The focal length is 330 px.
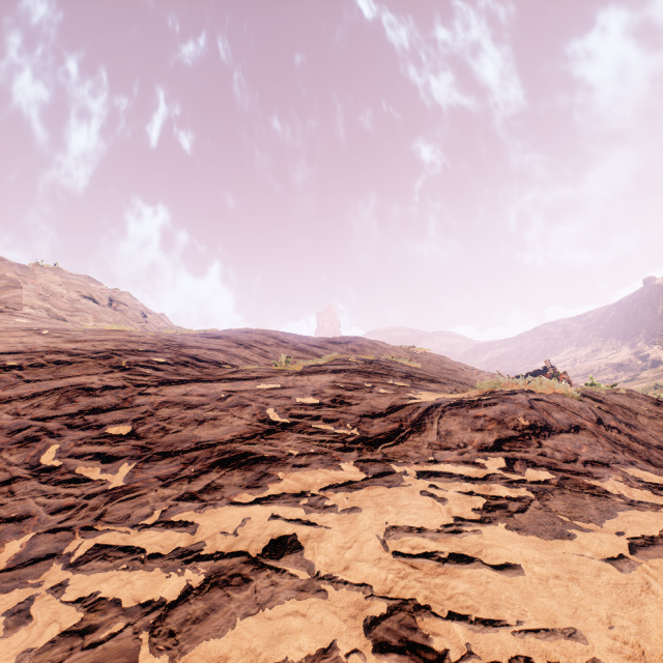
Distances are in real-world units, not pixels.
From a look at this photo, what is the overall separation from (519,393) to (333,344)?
1024cm

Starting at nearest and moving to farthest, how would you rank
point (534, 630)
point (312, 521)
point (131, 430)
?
1. point (534, 630)
2. point (312, 521)
3. point (131, 430)

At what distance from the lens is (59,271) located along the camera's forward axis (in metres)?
28.3

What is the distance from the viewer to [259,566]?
2.25 metres

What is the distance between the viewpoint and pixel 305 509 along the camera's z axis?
2.93 m

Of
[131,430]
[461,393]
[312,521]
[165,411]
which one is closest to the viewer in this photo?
[312,521]

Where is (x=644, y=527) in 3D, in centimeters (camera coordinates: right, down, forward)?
(239, 149, 252)

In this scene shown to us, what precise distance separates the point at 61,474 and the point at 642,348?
96101mm

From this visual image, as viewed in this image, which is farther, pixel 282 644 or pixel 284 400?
pixel 284 400

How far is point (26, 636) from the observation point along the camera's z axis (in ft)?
6.08

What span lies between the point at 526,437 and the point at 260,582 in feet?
12.3

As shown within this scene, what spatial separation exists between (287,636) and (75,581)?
1635 mm

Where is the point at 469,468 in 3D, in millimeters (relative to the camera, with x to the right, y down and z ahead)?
(1553, 1541, 3723)

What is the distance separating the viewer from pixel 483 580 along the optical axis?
77.2 inches

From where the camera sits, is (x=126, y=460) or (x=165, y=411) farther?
(x=165, y=411)

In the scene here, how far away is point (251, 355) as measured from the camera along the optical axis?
36.8ft

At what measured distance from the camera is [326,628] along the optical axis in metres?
1.71

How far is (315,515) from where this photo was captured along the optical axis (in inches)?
110

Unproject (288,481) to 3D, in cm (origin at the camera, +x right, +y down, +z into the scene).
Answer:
(-45, 158, 349)

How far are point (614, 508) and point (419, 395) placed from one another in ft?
13.7

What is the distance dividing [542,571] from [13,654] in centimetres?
298

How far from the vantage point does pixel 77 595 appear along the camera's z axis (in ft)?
6.97

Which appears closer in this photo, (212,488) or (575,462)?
(212,488)
